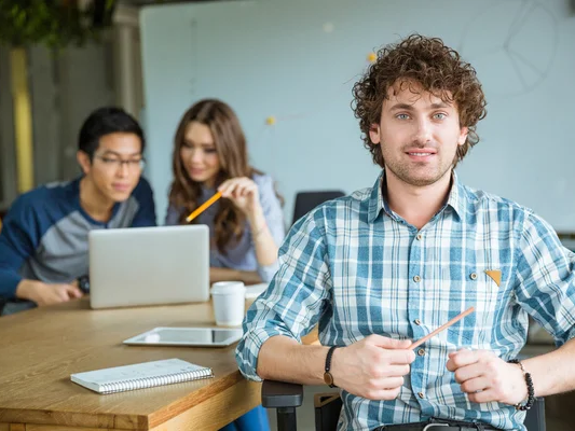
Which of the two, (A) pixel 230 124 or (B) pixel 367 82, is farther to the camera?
(A) pixel 230 124

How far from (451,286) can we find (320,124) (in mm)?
3016

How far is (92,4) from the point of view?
613 cm

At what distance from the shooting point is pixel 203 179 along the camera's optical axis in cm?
324

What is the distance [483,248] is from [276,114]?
313 cm

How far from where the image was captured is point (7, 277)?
2.74 meters

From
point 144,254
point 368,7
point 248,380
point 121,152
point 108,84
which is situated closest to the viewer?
point 248,380

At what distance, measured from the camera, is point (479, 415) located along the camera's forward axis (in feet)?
5.26

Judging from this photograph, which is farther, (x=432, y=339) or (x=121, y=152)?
(x=121, y=152)

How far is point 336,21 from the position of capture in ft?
14.9

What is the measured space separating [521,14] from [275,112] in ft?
4.73

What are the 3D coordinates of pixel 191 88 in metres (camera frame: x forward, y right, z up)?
(4.89, -0.57, 0.76)

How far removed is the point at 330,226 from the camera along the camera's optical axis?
1.74 metres

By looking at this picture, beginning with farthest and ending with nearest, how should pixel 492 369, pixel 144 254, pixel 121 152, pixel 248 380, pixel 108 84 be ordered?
pixel 108 84
pixel 121 152
pixel 144 254
pixel 248 380
pixel 492 369

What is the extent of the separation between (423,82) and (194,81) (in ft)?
10.9

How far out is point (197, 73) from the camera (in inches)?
192

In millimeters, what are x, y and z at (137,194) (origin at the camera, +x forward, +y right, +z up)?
(3187, -584, 82)

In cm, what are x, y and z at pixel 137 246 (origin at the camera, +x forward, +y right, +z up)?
(239, -44, -9)

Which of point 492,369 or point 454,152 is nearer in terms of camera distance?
point 492,369

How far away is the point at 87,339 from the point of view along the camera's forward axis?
2013 millimetres

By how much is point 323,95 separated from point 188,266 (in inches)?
93.7

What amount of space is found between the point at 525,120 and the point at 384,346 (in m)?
3.04

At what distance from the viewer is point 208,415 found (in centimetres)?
156
